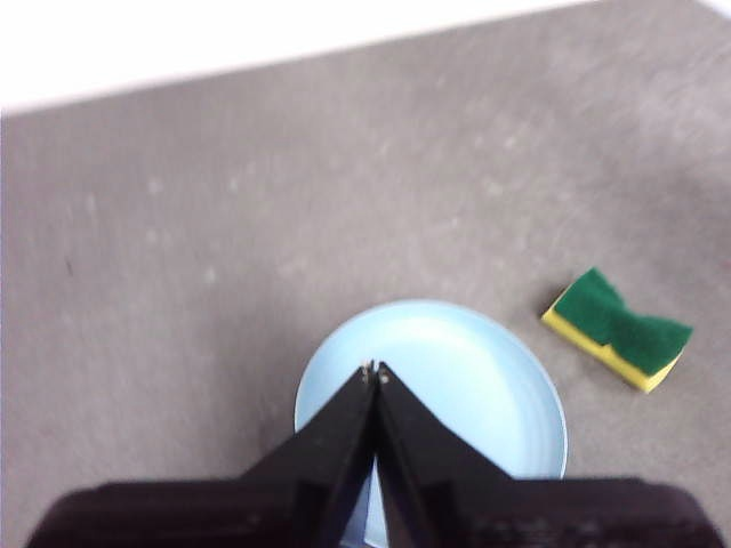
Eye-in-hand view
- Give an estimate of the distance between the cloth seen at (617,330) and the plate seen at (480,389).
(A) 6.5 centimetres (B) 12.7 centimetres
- (B)
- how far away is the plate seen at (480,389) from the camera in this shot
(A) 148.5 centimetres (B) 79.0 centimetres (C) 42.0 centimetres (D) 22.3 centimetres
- (C)
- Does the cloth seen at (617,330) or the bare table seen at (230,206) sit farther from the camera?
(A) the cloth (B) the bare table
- (B)
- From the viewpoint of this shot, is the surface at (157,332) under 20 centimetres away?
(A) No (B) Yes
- (A)
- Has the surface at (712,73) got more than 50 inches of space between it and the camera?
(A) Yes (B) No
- (B)
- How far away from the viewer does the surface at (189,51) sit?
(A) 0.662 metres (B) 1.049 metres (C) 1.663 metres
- (A)
